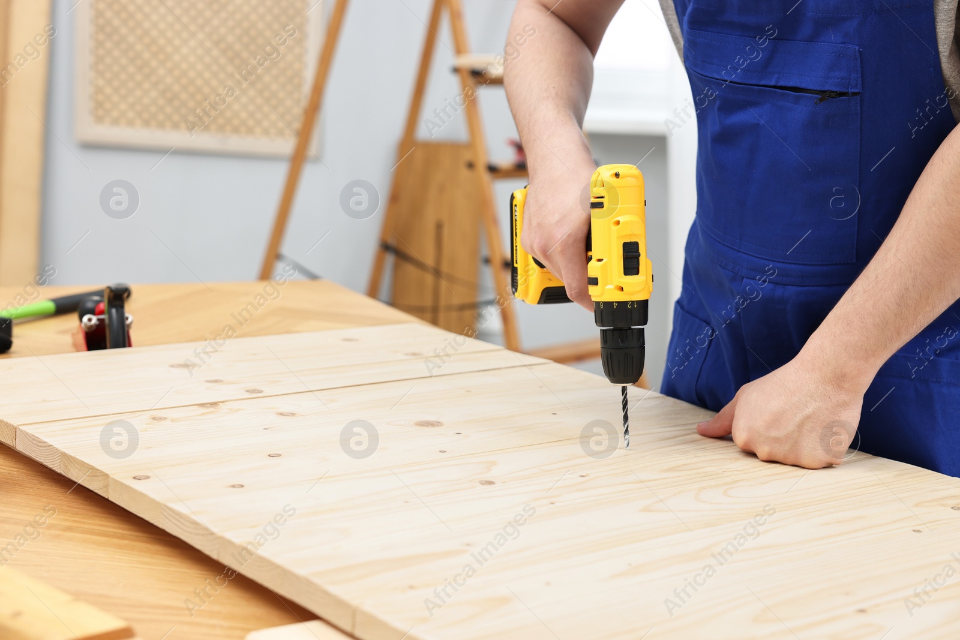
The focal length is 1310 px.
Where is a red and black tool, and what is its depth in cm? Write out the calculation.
Location: (105, 321)
Opposite edges: (90, 350), (121, 284)
Span in the image = √((121 - 90)² + (350 - 284)²) = 73 px
Real span ≈ 8.3 cm
Distance from the camera = focal length · real span / span in the image = 1310 · 8.3 / 73 = 148.9 cm
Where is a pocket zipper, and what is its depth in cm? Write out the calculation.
Location: (810, 91)
Opposite edges: (729, 83), (859, 94)
Span in the image = √((859 - 729)² + (94 - 83)²) = 130 px
Real span ≈ 11.7 cm
Distance from the camera = focal length · real span / span in the image = 1310 · 11.7 / 130 = 117.9 cm
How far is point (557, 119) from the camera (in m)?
1.33
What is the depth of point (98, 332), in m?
1.49
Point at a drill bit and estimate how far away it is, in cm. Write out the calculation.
Location: (625, 417)
Opposite edges: (623, 387), (628, 448)
Span in the image = √((628 - 623)² + (448 - 387)²) = 61 px
Real span ≈ 5.5 cm
Distance from the camera = focal length · real span / span in the image = 1310 · 5.5 / 61 = 118.1 cm
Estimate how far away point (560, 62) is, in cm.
139.6
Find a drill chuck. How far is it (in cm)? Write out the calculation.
Location: (622, 339)
Opposite edges: (620, 302), (623, 384)
Span in the image = √((623 - 620)² + (384 - 302)²) = 82 px
Real span ≈ 7.3 cm
Distance from the camera = focal length · real span / span in the image = 1310 · 7.3 / 82 = 116.6 cm
